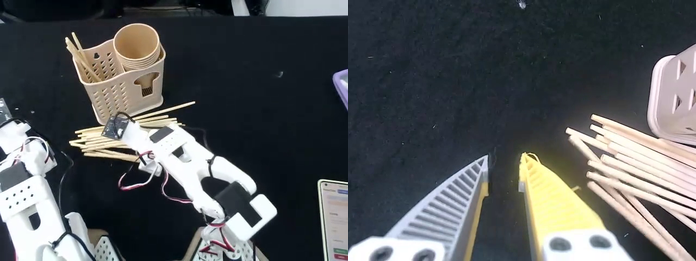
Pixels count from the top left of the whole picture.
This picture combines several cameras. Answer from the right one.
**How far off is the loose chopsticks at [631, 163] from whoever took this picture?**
~20.1 centimetres

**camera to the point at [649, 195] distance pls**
~20.0 centimetres

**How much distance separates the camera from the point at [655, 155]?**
~20.3 centimetres

